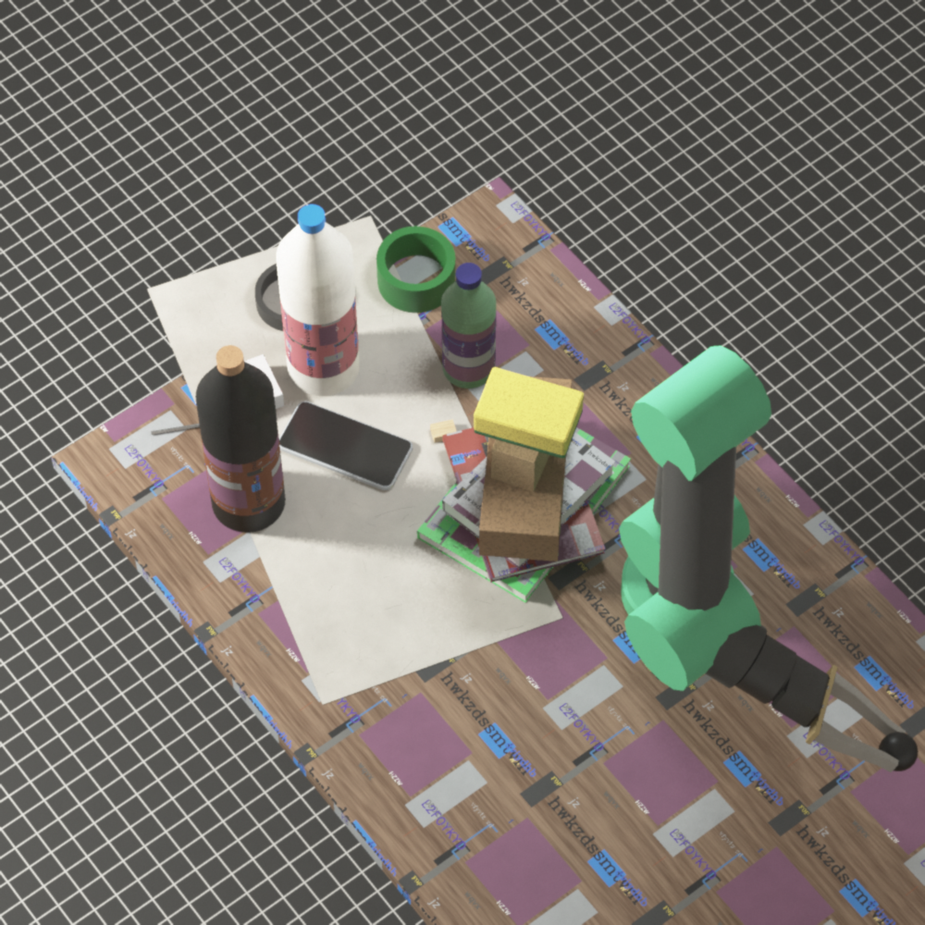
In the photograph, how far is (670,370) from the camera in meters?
3.526

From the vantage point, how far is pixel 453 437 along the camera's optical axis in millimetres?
3443

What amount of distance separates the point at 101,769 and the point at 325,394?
83.1 centimetres

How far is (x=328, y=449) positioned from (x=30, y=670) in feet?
2.889

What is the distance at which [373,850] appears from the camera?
3.201 metres

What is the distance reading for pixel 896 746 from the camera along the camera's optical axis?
3107mm

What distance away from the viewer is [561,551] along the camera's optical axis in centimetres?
336.1

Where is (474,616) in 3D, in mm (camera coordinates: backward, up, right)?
(-3350, -178, 13)

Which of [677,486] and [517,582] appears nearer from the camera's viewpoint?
[677,486]

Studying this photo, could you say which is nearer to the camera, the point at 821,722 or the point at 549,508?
the point at 821,722

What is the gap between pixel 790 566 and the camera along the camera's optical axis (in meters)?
3.384

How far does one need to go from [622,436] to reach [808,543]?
262 mm

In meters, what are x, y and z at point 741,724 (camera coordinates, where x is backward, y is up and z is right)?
(-3.278, -0.297, 0.316)

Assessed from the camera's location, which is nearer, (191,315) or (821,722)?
(821,722)

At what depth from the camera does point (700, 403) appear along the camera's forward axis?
9.762 feet

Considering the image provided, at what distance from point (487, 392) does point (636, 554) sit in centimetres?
24.7

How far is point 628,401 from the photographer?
3502mm
